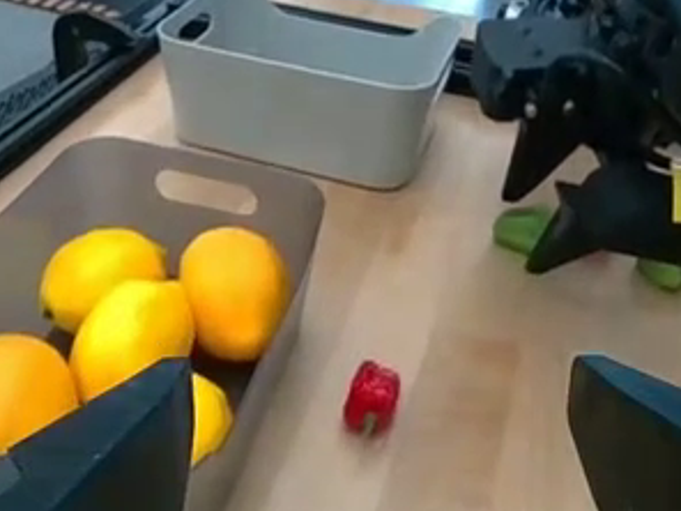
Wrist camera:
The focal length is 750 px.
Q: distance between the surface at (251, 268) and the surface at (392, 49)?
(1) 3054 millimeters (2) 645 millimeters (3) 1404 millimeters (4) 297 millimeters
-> (4) 297 millimeters
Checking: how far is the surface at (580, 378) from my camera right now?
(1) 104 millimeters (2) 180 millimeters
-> (1) 104 millimeters
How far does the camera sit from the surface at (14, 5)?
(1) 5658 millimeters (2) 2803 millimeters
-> (2) 2803 millimeters
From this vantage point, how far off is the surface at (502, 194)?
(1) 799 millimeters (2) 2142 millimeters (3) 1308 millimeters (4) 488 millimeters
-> (4) 488 millimeters
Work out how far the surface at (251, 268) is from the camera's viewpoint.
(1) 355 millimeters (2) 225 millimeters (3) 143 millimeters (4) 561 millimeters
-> (1) 355 millimeters
